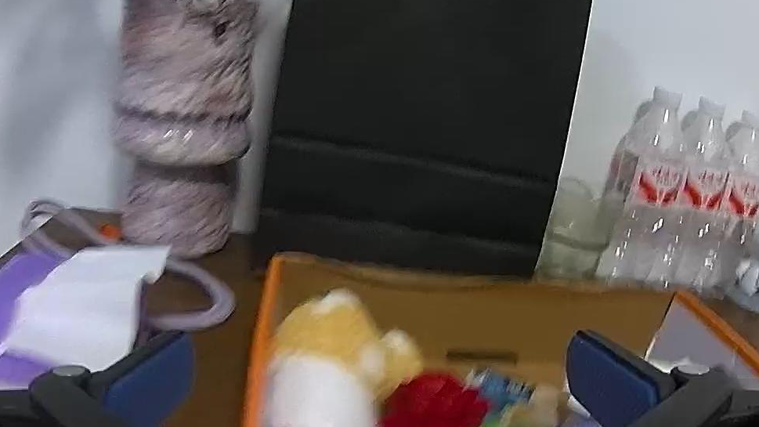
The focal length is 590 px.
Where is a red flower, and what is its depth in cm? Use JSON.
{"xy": [432, 410], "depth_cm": 27.4}
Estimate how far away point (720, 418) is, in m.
0.080
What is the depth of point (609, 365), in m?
0.117
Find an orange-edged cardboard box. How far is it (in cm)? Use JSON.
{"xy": [467, 287], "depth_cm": 41.6}
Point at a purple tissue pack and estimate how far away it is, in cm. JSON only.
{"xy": [56, 314], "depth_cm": 26.6}
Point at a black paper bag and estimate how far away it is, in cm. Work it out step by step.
Position in the image: (425, 103)
Edges: (275, 82), (567, 136)
Apparent size = √((567 - 275)² + (136 - 82)²) = 297 px
Actual size ≈ 25.2 cm
Depth = focal length × actual size / apparent size = 590 × 25.2 / 297 = 50.1 cm
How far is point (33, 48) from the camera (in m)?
0.567
